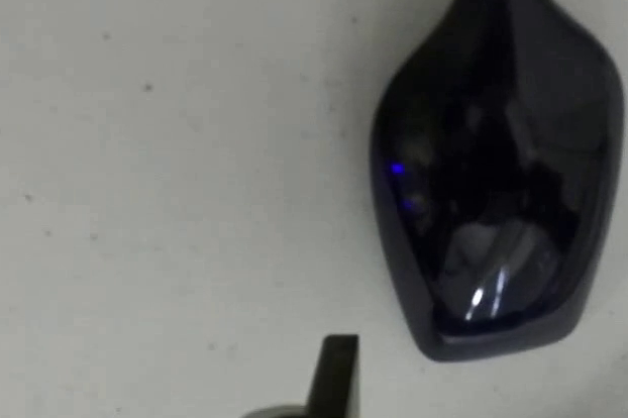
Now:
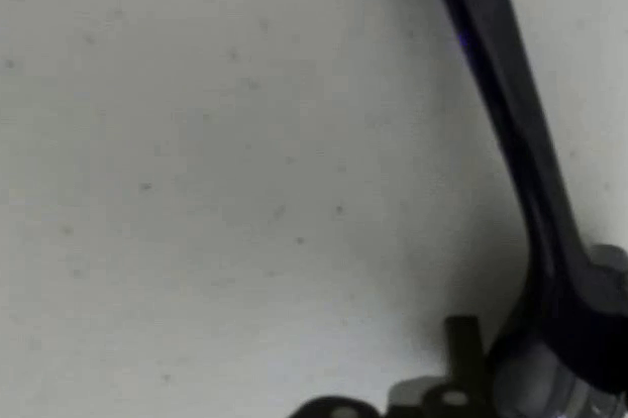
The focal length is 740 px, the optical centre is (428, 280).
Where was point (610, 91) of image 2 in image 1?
out of view
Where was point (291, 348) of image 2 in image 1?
[295, 25]
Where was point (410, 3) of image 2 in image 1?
out of view
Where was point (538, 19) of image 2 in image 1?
out of view
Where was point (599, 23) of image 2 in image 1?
out of view
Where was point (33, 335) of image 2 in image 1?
out of view
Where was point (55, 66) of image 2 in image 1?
out of view
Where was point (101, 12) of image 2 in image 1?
out of view
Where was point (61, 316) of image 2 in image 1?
out of view
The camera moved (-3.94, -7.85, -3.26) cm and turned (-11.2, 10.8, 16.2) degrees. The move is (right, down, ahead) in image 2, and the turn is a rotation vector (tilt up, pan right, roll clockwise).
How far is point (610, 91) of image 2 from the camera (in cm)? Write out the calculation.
Same point in image 1: out of view, so can't triangulate
Depth ≈ 16.4 cm
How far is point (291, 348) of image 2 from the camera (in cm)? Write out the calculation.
Same point in image 1: (295, 25)
Lens distortion: small
With the camera's turn undone = (295, 25) rotated by (11.2, -10.8, -16.2) degrees = (25, -95)
Shift in y = -95 - 348 = -443 px
Pixels from centre = -95 - 280 = -375 px
Depth = (focal length · move down - pixels from centre · move ahead) / shift = (740 · (-7.85) - (-375) · (-3.26)) / (-443) = (-5809 - 1222.5) / (-443) = -7031.5 / (-443) = 15.9 cm
